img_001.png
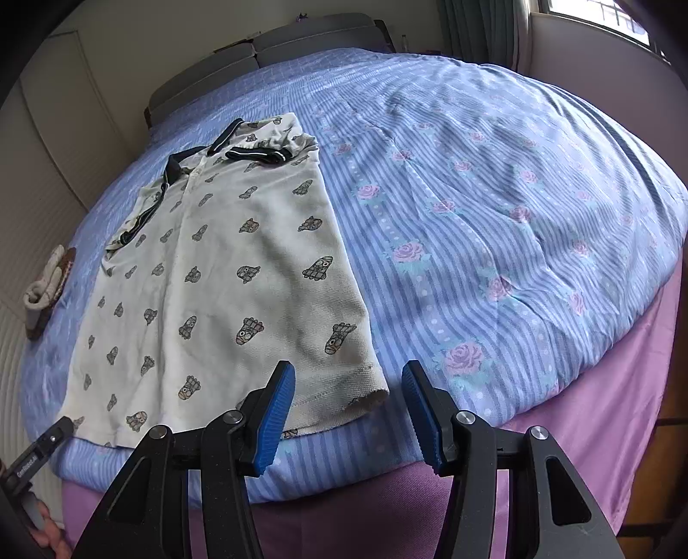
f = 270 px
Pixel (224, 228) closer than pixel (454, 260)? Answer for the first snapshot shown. no
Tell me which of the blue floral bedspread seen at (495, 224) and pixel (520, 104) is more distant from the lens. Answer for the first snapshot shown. The more distant is pixel (520, 104).
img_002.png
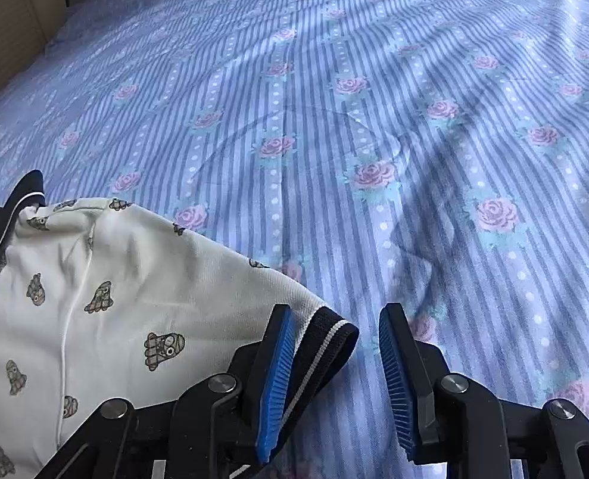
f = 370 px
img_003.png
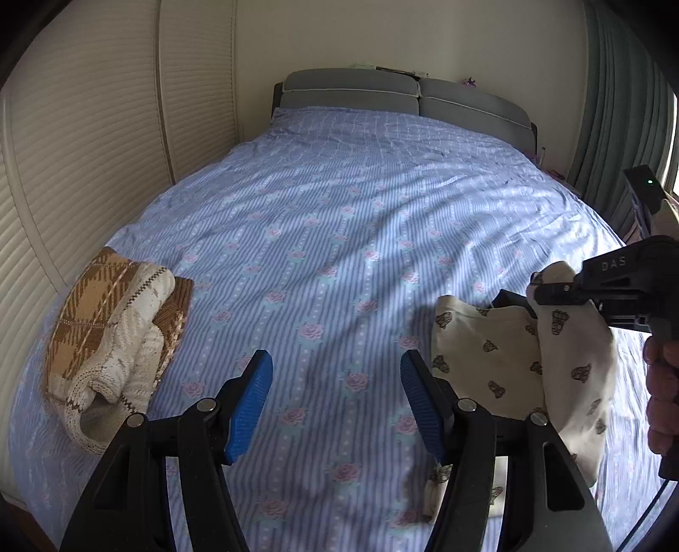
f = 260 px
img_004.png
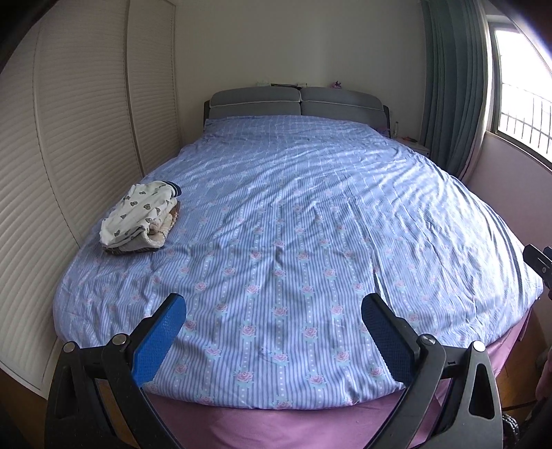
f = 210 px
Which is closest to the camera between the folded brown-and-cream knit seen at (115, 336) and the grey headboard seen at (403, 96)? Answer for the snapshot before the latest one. Looks like the folded brown-and-cream knit.
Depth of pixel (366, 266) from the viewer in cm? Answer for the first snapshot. It's 17.6 cm away.
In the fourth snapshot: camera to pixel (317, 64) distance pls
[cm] The camera is 170.4 cm from pixel (317, 64).
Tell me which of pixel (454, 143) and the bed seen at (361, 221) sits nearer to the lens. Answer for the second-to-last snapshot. the bed seen at (361, 221)
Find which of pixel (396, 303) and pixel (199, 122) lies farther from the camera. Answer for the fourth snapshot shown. It would be pixel (199, 122).
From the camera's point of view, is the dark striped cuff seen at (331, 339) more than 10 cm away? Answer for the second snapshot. yes
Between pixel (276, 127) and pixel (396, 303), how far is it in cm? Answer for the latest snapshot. Around 148.3 cm, point to point.
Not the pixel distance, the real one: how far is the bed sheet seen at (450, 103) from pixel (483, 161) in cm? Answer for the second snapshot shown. Approximately 5.8 cm.
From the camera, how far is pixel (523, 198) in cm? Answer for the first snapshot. That's 18.3 cm.
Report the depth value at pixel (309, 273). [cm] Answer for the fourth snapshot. Maybe 42.3 cm.
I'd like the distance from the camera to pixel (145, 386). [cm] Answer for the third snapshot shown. Estimated at 17.8 cm.
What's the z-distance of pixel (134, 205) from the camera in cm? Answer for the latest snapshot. I'd estimate 49.9 cm.
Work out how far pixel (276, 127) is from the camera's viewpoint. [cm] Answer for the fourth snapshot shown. Roughly 147.4 cm.
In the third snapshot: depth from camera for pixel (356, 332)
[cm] It's roughly 26.2 cm from the lens.
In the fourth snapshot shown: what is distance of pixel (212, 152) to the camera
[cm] Maybe 109.7 cm.
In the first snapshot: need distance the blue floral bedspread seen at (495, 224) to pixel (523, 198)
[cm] I get 5.0 cm.
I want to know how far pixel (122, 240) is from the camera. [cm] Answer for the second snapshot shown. 19.1 cm, roughly.
